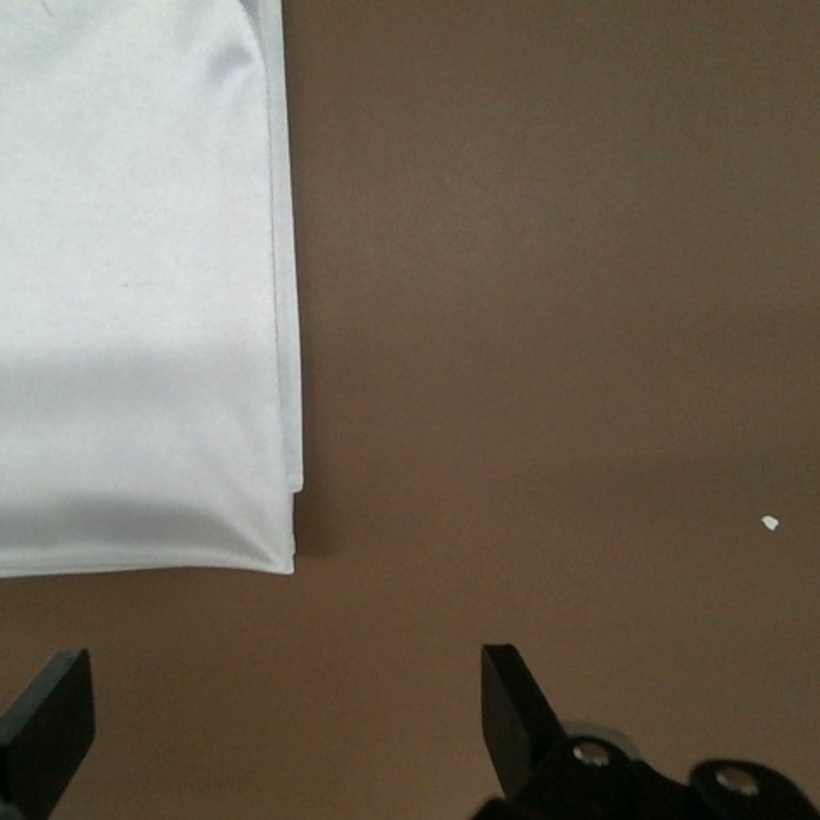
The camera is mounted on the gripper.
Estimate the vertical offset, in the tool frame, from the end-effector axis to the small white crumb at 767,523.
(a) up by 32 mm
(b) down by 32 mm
(b)
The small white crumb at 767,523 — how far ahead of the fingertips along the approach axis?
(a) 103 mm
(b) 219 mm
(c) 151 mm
(b)
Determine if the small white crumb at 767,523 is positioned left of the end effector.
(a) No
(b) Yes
(a)
